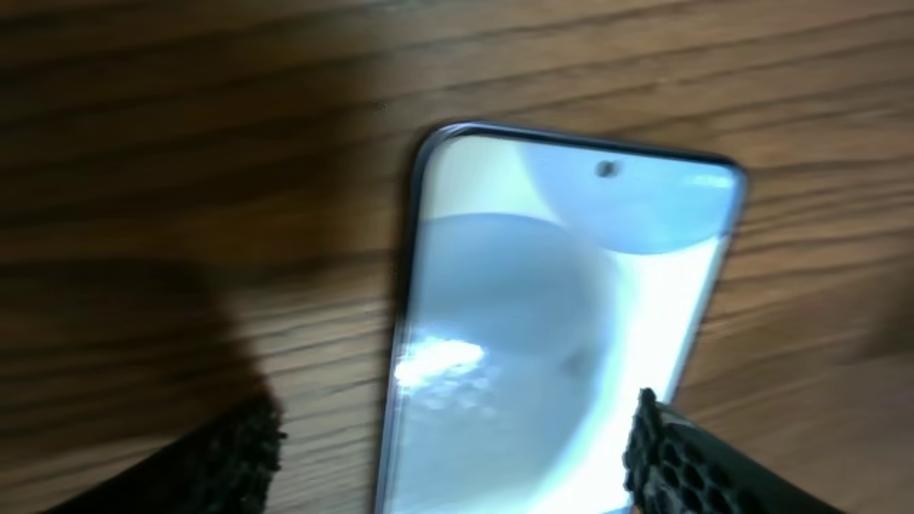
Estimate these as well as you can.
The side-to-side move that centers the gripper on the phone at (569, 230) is 2 cm right.
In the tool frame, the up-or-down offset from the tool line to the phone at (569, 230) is 4 cm up.
